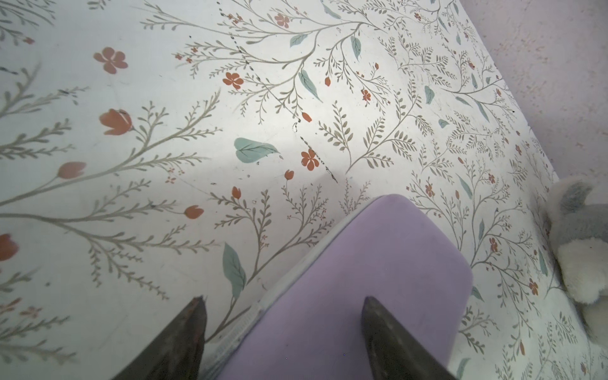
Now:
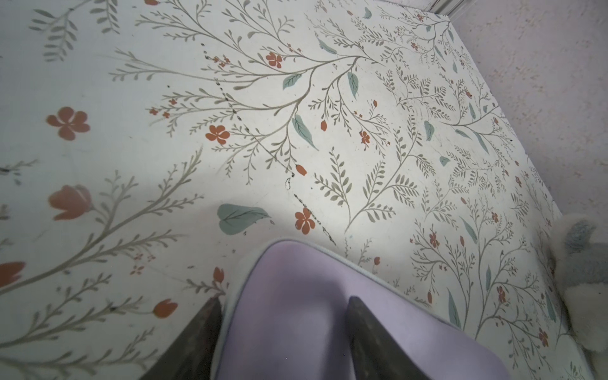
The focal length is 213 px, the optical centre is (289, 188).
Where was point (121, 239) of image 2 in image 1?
[157, 155]
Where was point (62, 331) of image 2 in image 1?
[116, 217]
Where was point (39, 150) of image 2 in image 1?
[89, 79]
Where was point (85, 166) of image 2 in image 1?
[126, 96]
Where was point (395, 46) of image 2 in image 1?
[398, 15]
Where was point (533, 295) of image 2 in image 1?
[525, 250]
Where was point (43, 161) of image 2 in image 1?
[93, 88]
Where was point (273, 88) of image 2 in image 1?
[281, 45]
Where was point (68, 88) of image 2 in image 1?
[109, 32]
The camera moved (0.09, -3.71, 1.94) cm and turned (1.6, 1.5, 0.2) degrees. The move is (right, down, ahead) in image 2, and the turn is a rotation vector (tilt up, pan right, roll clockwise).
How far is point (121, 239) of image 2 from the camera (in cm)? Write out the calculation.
In image 1: (157, 155)
Lens distortion: small
Corrected for the turn = (157, 155) rotated by (-1.6, -1.5, -0.2) degrees = (150, 161)
Shift in y = 161 - 239 = -78 px
Pixels from centre = 161 - 188 = -27 px
Depth = (focal length * move down - pixels from centre * move ahead) / shift = (213 * (-3.71) - (-27) * 1.94) / (-78) = (-790.23 - (-52.38)) / (-78) = -737.85 / (-78) = 9.5 cm
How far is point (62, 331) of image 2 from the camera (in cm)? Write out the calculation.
In image 1: (116, 217)
Lens distortion: small, but non-square pixels can throw off triangulation
Depth ≈ 8.5 cm
